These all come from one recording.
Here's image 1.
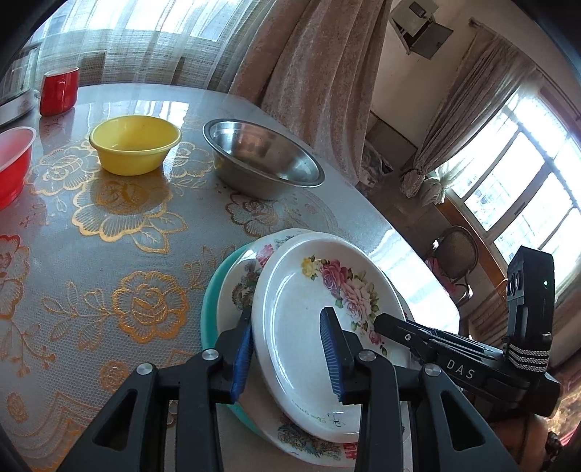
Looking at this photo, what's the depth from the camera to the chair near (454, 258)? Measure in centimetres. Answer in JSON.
{"answer_cm": 163.9}
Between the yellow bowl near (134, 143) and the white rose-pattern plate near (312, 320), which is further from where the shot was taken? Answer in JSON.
{"answer": "yellow bowl"}
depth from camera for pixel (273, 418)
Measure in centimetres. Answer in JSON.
{"answer_cm": 9.2}
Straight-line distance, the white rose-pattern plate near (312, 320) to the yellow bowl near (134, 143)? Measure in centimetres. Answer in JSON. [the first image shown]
{"answer_cm": 30.2}
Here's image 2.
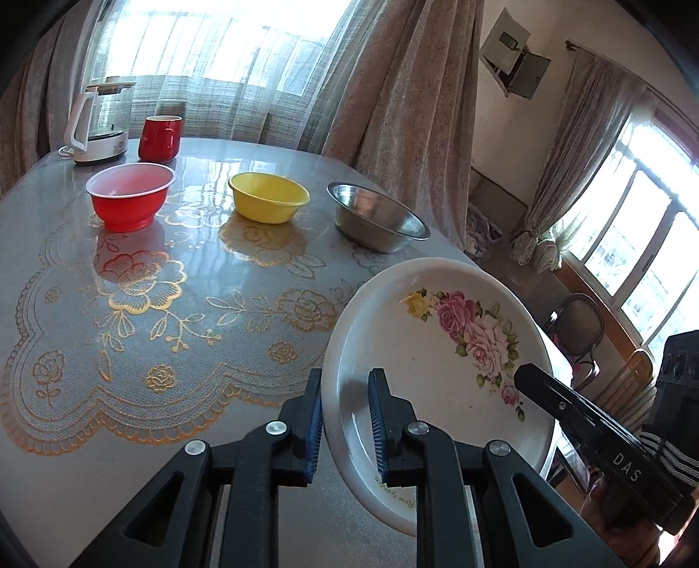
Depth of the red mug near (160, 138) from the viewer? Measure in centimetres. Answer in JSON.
{"answer_cm": 33.1}
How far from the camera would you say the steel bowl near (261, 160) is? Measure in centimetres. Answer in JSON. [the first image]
{"answer_cm": 31.9}
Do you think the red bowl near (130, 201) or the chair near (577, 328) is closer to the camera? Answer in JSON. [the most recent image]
{"answer": "red bowl"}
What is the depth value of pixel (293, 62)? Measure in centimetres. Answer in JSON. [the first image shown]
{"answer_cm": 65.1}
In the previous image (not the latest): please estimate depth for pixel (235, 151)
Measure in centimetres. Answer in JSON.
{"answer_cm": 29.5}
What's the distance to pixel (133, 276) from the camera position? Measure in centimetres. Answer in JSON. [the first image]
{"answer_cm": 13.8}
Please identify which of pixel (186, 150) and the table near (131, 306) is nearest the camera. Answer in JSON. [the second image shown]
{"answer": "table near (131, 306)"}
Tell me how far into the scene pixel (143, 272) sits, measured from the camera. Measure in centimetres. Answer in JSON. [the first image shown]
{"answer_cm": 14.5}
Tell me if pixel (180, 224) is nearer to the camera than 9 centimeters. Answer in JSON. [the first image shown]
{"answer": false}
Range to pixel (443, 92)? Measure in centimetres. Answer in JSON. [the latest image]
{"answer_cm": 86.9}
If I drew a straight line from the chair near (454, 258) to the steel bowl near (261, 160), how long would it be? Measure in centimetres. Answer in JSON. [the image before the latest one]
{"answer_cm": 205.0}
